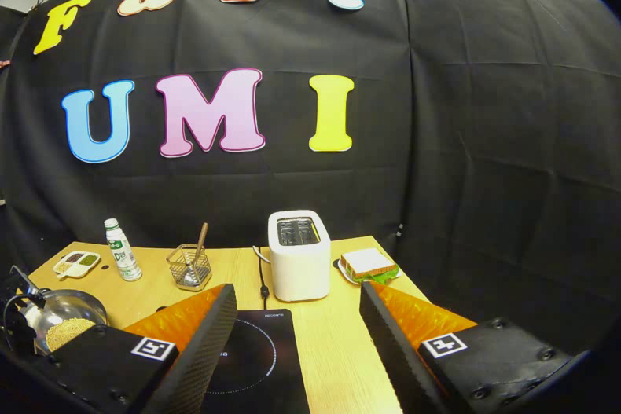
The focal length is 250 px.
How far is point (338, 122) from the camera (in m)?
0.946
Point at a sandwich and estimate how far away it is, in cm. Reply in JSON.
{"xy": [370, 265], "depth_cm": 56.6}
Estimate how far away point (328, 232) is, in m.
1.032
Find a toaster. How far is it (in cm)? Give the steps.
Pixel: (299, 254)
Edges: (269, 257), (330, 254)
Size in pixels = sqrt((330 - 269)**2 + (257 - 254)**2) = 61 px
Real size ~ 12.3 cm
Distance = focal length * real size / size in pixels = 250 * 12.3 / 61 = 50.4 cm
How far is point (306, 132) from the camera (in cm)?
92.8
